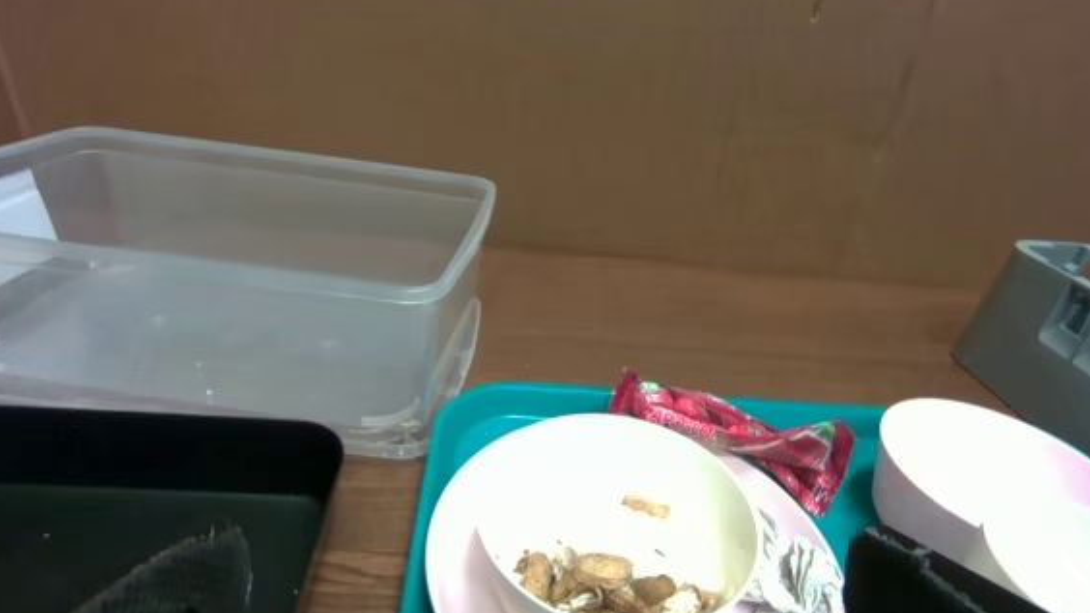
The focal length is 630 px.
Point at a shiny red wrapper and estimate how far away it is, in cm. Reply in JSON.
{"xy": [803, 453], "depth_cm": 33.0}
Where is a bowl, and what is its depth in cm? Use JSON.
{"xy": [965, 459], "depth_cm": 34.7}
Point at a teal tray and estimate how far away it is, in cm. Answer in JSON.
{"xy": [493, 410], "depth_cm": 37.9}
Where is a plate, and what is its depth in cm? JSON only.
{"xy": [451, 579], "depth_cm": 26.2}
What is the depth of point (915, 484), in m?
0.30
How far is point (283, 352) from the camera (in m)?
0.33
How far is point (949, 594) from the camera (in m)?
0.07
